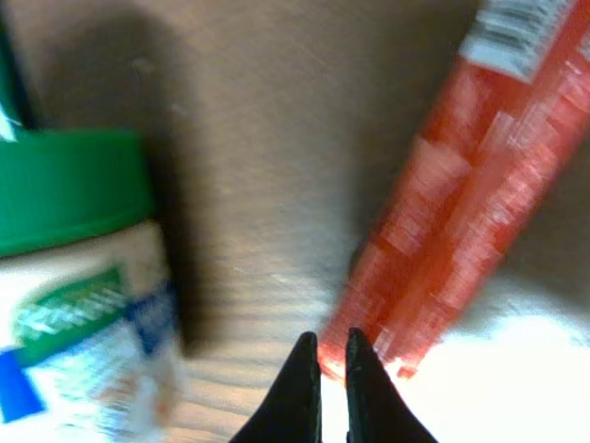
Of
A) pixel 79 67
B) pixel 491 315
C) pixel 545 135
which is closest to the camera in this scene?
pixel 545 135

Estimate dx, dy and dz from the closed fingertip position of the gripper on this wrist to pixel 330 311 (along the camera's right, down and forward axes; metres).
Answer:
(0.003, -0.008, 0.021)

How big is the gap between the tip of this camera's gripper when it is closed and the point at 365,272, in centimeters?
2.4

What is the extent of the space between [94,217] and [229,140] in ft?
0.138

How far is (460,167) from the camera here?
0.265 feet

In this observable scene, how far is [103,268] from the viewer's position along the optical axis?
0.095 metres

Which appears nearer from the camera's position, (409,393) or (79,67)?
(409,393)

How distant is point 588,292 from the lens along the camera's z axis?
86mm

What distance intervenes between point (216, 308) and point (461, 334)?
0.251 ft

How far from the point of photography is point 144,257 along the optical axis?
0.107 meters

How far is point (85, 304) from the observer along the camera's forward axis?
0.302ft

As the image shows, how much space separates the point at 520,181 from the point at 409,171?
0.077 feet

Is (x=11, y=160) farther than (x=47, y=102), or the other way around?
(x=47, y=102)

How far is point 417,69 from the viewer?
91 millimetres

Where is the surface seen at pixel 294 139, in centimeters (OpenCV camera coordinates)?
(0.0, -2.2, 10.8)

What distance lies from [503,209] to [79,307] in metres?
0.093

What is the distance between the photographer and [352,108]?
10.0 centimetres

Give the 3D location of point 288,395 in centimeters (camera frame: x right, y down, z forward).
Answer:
(-0.1, 2.8, 6.5)

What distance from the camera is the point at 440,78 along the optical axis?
0.090m

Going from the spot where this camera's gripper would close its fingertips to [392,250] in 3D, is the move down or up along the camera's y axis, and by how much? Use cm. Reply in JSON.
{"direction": "up", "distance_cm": 2.8}

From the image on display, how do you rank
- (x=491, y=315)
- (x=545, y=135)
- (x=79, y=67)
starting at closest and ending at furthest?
(x=545, y=135) < (x=491, y=315) < (x=79, y=67)

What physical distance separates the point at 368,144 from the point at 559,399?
8.0 cm

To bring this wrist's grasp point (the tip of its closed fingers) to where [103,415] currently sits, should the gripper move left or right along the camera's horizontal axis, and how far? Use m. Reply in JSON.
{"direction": "left", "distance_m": 0.052}

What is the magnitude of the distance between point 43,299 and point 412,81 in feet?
0.309

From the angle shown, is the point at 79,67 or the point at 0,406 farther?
the point at 79,67

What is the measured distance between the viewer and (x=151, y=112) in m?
0.127

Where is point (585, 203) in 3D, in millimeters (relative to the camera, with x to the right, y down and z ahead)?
(64, -4, 82)
